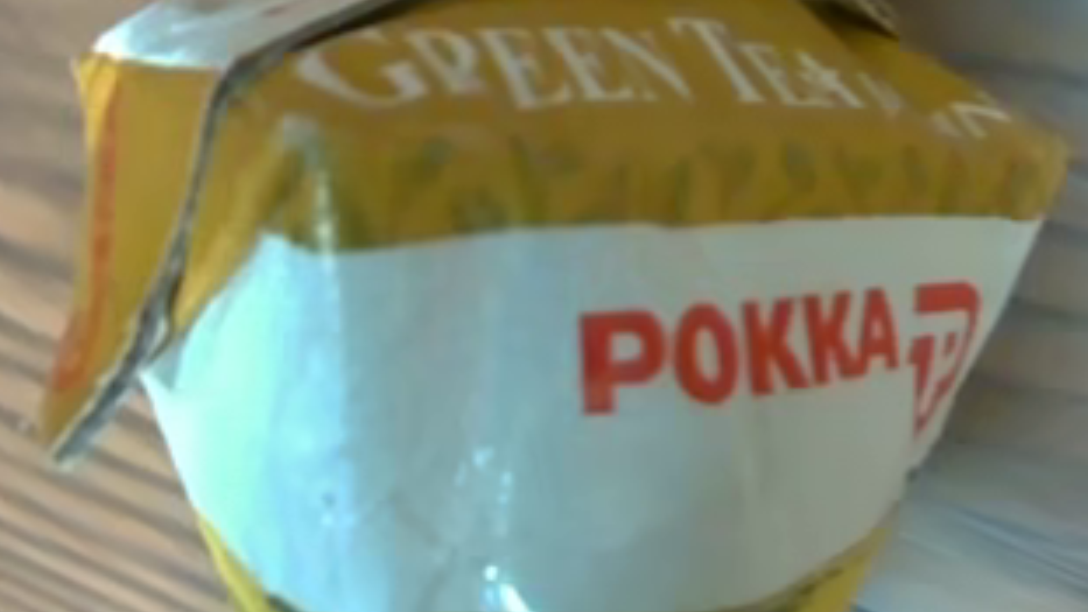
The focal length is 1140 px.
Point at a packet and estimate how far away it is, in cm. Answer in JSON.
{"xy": [557, 229], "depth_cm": 5.7}
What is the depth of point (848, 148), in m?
0.065
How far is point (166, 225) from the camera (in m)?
0.063
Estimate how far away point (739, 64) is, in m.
0.068
